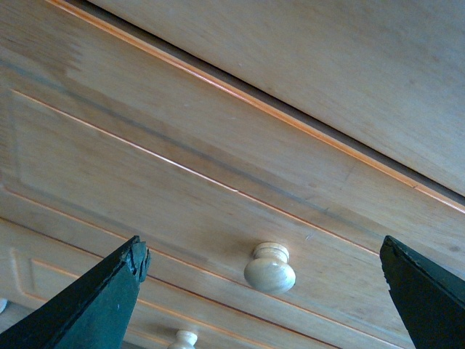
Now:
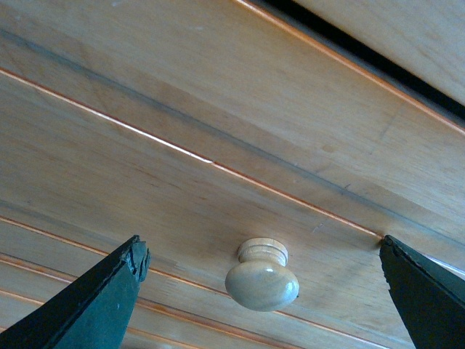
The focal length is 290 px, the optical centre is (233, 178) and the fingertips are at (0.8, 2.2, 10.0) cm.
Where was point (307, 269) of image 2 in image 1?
[303, 266]
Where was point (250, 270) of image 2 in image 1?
[261, 264]
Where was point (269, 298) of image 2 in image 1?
[274, 283]
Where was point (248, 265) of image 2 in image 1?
[260, 260]
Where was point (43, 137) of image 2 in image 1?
[128, 172]
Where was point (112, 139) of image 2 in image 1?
[173, 175]
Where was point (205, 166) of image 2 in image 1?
[233, 194]
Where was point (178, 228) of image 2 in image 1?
[211, 234]
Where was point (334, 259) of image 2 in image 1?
[323, 259]
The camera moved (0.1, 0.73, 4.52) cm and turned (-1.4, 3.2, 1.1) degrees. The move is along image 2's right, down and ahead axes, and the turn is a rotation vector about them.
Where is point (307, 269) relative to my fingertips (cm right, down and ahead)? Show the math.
Match in image 1: (303, 266)
Lens distortion: small
Corrected for the turn = (303, 266) rotated by (1.4, -3.2, -1.1) degrees = (287, 256)
Shift in x = 287 − 307 = -20 px
Pixels from centre = 287 − 233 = 54 px
Depth = (focal length × move right − pixels from centre × move ahead) / shift = (290 × 0.1 − 54 × 4.52) / (-20) = (29 − 244.08) / (-20) = -215.08 / (-20) = 10.8 cm
Right of the camera = (x − centre x) × depth / focal length = (307 − 233) × 10.8 / 290 = 2.8 cm
Down from the camera = (y − centre y) × depth / focal length = (269 − 178) × 10.8 / 290 = 3.4 cm
From the fingertips = (right, down, depth) − fingertips = (2.8, 3.4, 10.8) − (0.8, 2.2, 10.0) = (2.0, 1.2, 0.8) cm
Between the fingers? maybe
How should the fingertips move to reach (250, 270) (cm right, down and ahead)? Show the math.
Match in image 1: (261, 264)
Lens distortion: small
Corrected for the turn = (261, 264) rotated by (1.4, -3.2, -1.1) degrees = (246, 256)
Shift in y = 256 − 270 = -14 px
Pixels from centre = 256 − 178 = 78 px
Depth = (focal length × move down − pixels from centre × move ahead) / shift = (290 × 0.73 − 78 × 4.52) / (-14) = (211.7 − 352.56) / (-14) = -140.86 / (-14) = 10.1 cm
Right of the camera = (x − centre x) × depth / focal length = (250 − 233) × 10.1 / 290 = 0.6 cm
Down from the camera = (y − centre y) × depth / focal length = (270 − 178) × 10.1 / 290 = 3.2 cm
From the fingertips = (right, down, depth) − fingertips = (0.6, 3.2, 10.1) − (0.8, 2.2, 10.0) = (-0.2, 1.0, 0.1) cm
Between the fingers? yes
